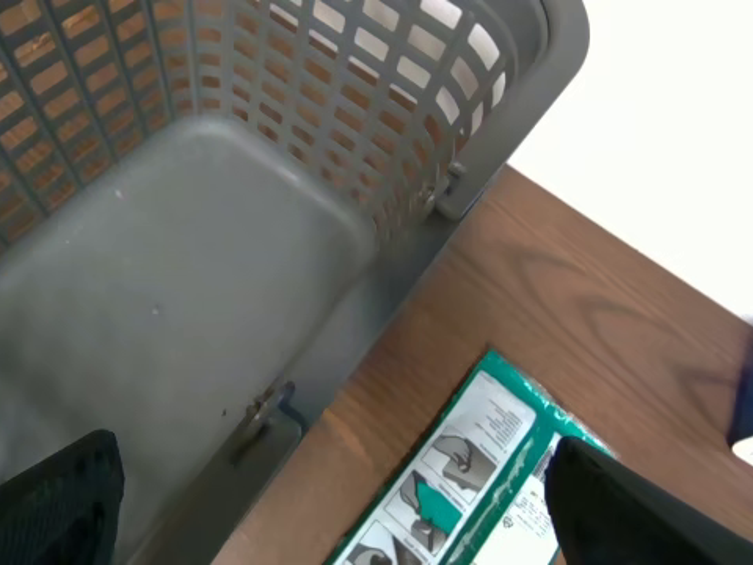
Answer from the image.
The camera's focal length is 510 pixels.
### What's the offset between my fingertips and the grey basket near (0, 94), per axis of my own frame?
left: 21 cm, up: 4 cm, forward: 26 cm

### the move, not forward, that aims the claw at the green pack near (457, 512)?
right: 9 cm, down: 26 cm

### Along the tool's pointing axis, how far past the tip is the green pack near (457, 512)?
20 cm

